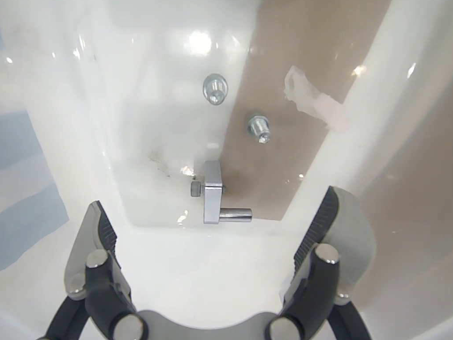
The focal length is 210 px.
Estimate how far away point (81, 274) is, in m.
0.081
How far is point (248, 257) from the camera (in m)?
0.214
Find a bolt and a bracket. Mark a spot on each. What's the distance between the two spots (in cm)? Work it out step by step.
Bolt: pixel (215, 89), depth: about 11.0 cm
Bracket: pixel (213, 198), depth: about 13.4 cm
Offset across the image: about 5.8 cm
Depth offset = 13.4 - 11.0 = 2.4 cm
Straight-line distance = sqrt(offset across the image^2 + depth offset^2) = sqrt(5.8^2 + 2.4^2) = 6.3 cm
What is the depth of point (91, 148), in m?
0.129
